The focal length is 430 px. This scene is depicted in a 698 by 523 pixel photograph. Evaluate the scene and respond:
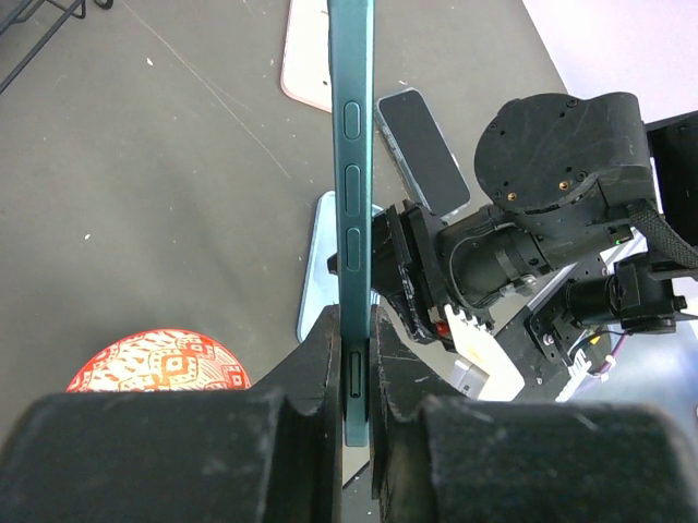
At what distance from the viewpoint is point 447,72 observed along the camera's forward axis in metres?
0.547

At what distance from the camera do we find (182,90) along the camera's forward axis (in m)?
0.369

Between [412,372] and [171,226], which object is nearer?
[412,372]

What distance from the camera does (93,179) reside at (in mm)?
322

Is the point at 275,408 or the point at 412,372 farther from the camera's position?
the point at 412,372

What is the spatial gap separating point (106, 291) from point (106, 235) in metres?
0.042

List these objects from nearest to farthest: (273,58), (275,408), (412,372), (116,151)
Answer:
(275,408)
(412,372)
(116,151)
(273,58)

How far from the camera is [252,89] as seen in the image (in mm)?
403

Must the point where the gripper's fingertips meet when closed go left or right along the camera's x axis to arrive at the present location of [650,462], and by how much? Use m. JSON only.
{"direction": "right", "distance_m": 0.021}

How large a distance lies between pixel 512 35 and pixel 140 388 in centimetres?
67.2

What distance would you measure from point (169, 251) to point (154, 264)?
0.016 meters

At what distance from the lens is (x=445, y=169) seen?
1.622ft

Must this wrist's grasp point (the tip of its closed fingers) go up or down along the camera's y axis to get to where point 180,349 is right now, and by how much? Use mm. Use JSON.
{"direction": "down", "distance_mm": 42}

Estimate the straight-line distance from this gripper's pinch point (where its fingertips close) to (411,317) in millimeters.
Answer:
132

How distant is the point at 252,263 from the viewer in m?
0.372

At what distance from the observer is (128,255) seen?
1.063 ft

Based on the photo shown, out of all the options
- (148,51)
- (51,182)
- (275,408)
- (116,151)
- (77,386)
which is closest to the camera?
(275,408)

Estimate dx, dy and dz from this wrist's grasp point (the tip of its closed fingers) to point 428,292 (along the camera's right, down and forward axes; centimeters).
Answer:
(4.7, 0.1, 12.9)

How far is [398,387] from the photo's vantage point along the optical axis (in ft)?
0.260

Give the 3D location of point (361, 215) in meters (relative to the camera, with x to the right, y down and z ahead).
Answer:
(0.002, -0.010, 0.094)

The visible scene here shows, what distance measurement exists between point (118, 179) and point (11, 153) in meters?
0.068

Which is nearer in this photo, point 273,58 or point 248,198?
point 248,198

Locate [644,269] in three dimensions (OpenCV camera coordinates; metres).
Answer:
(0.313, 0.008, 0.456)

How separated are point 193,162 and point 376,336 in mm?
307

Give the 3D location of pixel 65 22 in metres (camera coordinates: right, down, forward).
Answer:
(-0.228, -0.190, 0.334)

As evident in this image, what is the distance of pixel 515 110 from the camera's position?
19.9 cm

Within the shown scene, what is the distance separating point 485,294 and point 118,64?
34.3cm
